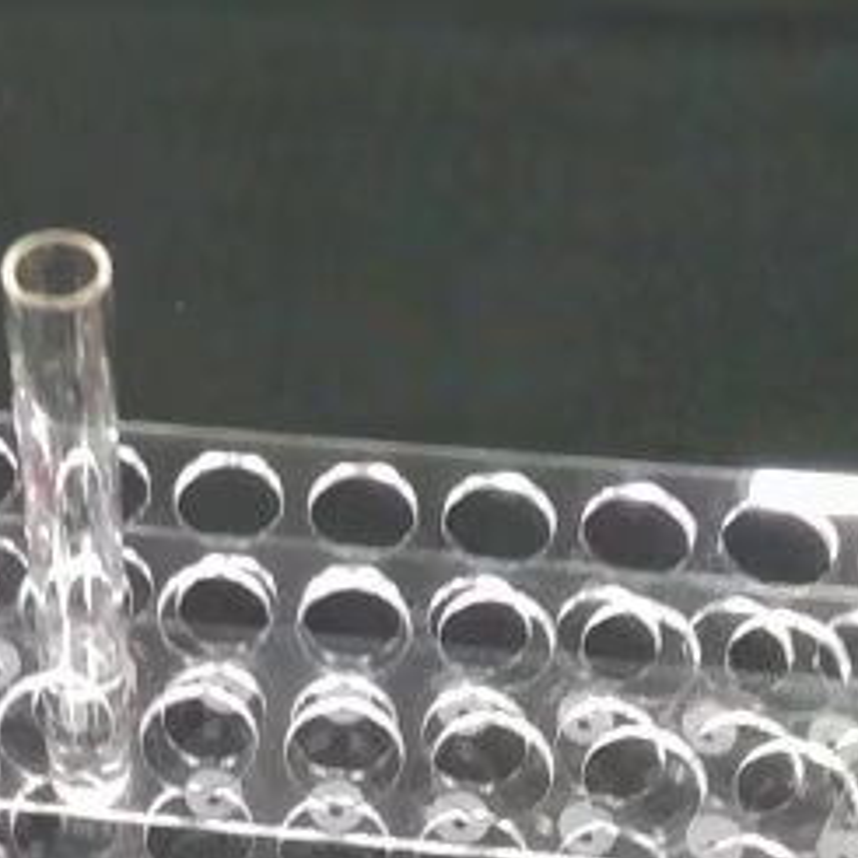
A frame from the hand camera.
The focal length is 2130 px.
Can I get the width of the tube @ (54, 271) (millimeters)? A rough figure will do. Return JSON.
Answer: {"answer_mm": 15}
Could you estimate how far the tube @ (54, 271) is from the camera (millimeters)? A rough figure will do. Return JSON.
Answer: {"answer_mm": 313}
